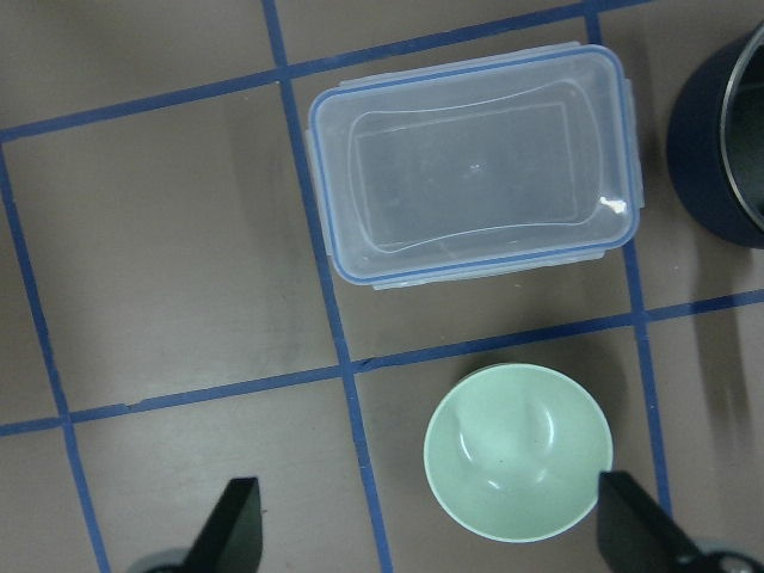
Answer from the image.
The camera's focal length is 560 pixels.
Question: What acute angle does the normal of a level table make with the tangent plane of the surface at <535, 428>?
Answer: About 83 deg

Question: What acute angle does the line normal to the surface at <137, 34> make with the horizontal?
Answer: About 90 deg

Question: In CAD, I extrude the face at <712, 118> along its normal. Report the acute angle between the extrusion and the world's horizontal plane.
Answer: About 1 deg

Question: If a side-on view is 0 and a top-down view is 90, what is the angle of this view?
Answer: About 83 deg

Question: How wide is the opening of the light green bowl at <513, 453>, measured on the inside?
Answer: About 12.9 cm

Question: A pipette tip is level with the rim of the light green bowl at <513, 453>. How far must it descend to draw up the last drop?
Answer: About 5.0 cm

